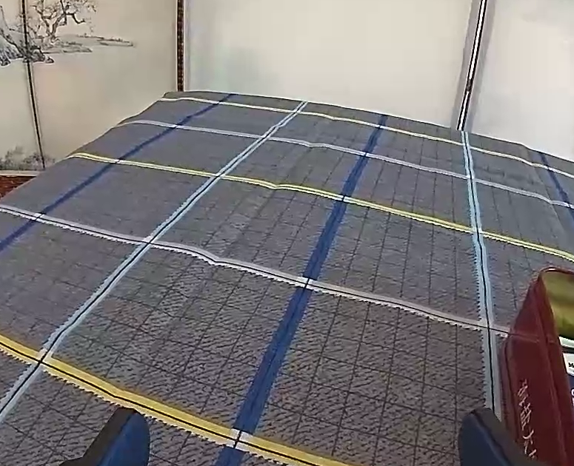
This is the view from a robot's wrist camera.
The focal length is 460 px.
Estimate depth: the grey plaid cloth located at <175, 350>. The camera is 20.3 centimetres from the grey plaid cloth located at <175, 350>.
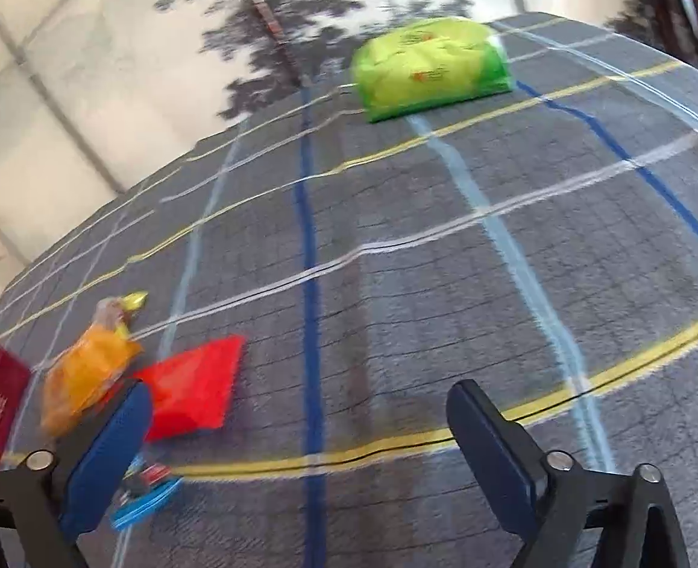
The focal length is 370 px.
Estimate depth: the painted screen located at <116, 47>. The camera is 50.0 centimetres from the painted screen located at <116, 47>.
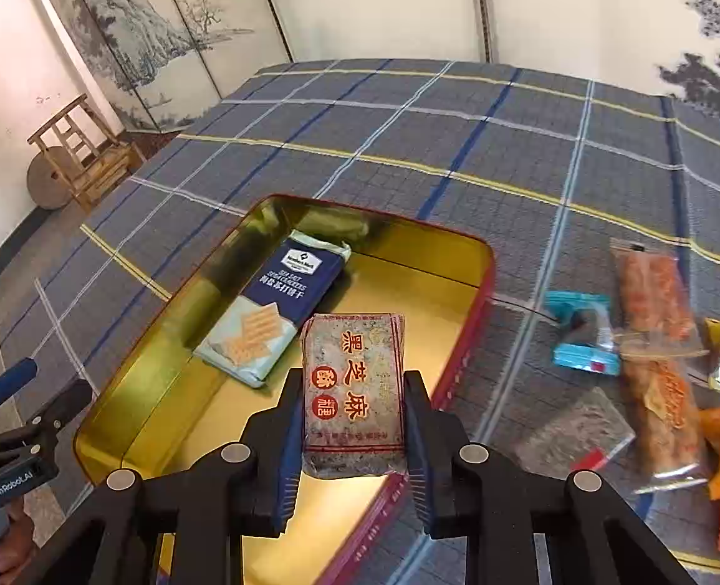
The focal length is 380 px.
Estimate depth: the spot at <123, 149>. The camera is 158.6 centimetres from the spot at <123, 149>.
